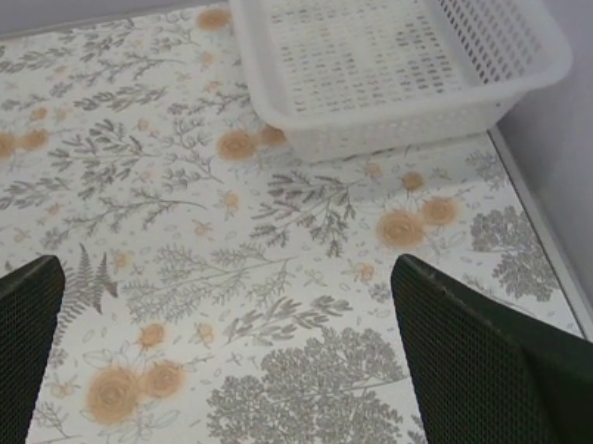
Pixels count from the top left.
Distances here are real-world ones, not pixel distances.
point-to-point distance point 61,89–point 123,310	11.7 inches
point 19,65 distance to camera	26.0 inches
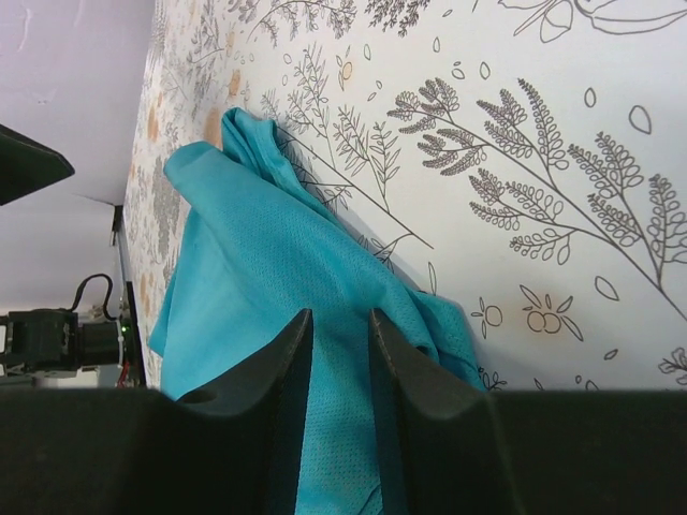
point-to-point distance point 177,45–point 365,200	15.6 inches
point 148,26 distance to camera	24.3 inches
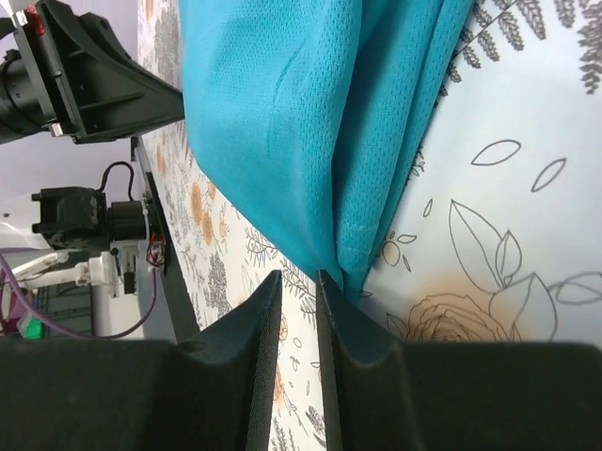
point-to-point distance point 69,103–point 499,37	11.7 inches
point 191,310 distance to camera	15.8 inches
